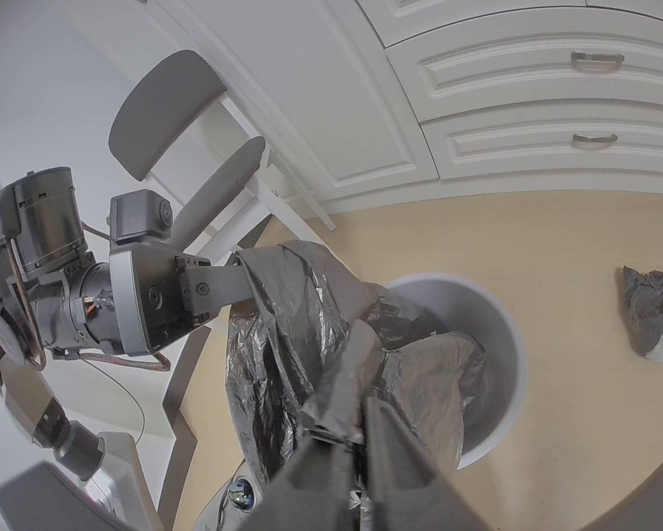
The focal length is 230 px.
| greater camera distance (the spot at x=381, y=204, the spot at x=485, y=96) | the spot at x=381, y=204 |
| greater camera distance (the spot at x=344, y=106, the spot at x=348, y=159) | the spot at x=348, y=159 |
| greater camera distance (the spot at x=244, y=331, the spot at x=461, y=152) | the spot at x=461, y=152 |
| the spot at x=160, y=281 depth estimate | 4.3 inches |
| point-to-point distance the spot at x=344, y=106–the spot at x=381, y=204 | 14.3 inches |
